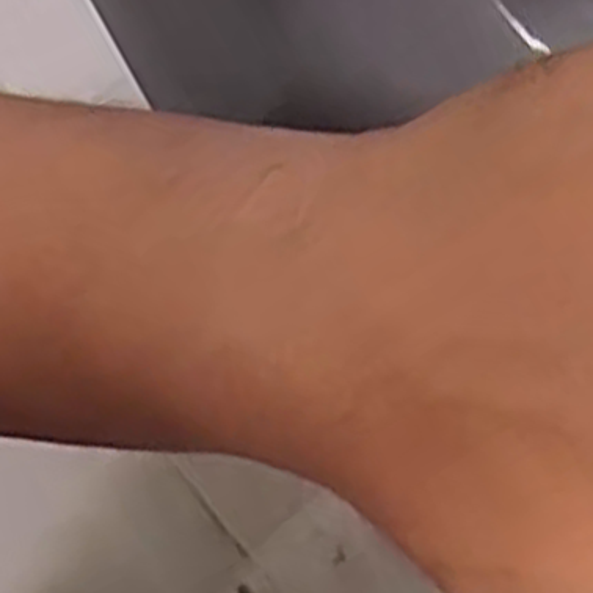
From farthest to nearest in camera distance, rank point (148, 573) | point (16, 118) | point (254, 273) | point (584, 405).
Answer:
1. point (148, 573)
2. point (16, 118)
3. point (254, 273)
4. point (584, 405)

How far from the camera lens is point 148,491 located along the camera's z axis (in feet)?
4.512

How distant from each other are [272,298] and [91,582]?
1.209 meters

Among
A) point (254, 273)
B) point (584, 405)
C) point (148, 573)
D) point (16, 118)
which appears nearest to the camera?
point (584, 405)

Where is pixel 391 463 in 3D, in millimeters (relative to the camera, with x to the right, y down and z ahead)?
(16, 28, 203)

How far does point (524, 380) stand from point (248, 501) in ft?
3.952

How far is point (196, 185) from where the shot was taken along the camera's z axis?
0.706 feet

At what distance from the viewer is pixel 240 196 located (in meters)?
0.211

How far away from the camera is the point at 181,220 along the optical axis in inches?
8.42

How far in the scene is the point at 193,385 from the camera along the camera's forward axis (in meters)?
0.216

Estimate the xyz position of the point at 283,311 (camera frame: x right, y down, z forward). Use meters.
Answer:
(-0.002, 0.002, 0.204)

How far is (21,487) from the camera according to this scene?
1.378m

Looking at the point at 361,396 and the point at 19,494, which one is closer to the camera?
the point at 361,396

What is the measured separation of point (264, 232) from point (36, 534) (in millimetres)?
1230

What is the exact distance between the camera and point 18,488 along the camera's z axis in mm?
1380

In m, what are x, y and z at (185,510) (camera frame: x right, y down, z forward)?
(-0.123, 0.240, 1.371)

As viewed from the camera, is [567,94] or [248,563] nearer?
[567,94]

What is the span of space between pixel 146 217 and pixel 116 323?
0.064ft

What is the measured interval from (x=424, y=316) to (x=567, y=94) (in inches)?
1.75

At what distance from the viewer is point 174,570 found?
1354 millimetres

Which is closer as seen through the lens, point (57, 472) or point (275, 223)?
point (275, 223)

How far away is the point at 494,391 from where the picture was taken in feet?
0.622

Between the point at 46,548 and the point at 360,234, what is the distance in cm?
123.7
